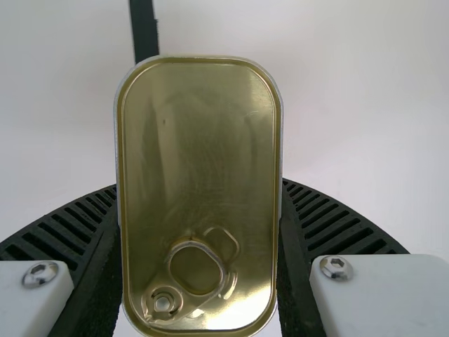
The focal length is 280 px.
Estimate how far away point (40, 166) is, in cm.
20.5
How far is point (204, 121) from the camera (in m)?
0.087
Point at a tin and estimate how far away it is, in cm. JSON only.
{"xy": [196, 161], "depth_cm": 8.8}
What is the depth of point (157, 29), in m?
0.213
